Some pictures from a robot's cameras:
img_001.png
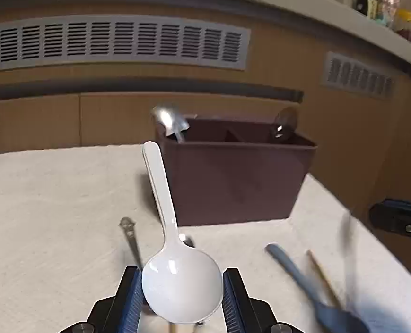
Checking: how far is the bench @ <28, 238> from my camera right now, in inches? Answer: about 10.3 inches
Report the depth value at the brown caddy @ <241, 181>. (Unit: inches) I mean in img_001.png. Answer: about 12.5 inches
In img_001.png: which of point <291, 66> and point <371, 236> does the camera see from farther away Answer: point <291, 66>
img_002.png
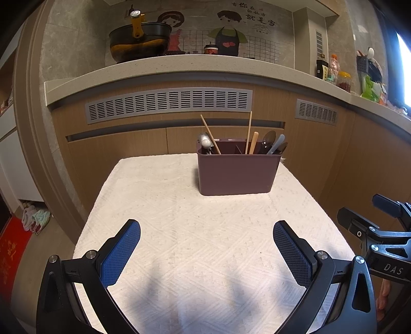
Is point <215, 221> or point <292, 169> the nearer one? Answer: point <215, 221>
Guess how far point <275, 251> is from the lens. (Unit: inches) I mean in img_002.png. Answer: about 9.1 inches
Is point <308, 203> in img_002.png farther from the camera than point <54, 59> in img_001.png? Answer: no
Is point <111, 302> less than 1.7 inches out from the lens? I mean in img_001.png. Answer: no
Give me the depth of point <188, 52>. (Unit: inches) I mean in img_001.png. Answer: about 18.4 inches
